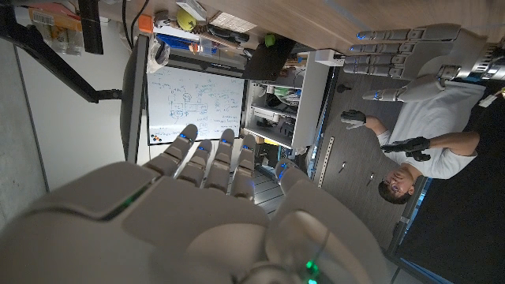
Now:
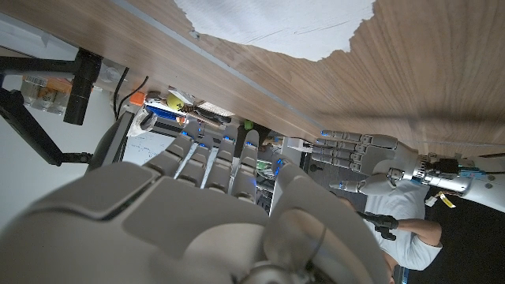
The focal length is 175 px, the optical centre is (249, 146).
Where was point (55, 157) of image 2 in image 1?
[91, 95]
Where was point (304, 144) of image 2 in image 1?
[334, 56]
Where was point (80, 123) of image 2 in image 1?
[101, 52]
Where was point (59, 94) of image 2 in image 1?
[70, 32]
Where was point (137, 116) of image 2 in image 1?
[150, 48]
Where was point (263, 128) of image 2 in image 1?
[287, 43]
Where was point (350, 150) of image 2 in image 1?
[392, 52]
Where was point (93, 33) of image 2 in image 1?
out of view
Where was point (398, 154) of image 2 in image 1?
[458, 45]
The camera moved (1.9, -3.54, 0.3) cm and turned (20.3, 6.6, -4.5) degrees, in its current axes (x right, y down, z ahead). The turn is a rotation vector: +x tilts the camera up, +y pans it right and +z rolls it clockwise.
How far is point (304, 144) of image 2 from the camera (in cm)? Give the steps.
Same point in image 1: (334, 56)
Lens distortion: small, but non-square pixels can throw off triangulation
Depth ≈ 88.1 cm
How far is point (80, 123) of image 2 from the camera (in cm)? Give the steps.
Same point in image 1: (101, 52)
Lens distortion: small, but non-square pixels can throw off triangulation
Depth ≈ 43.8 cm
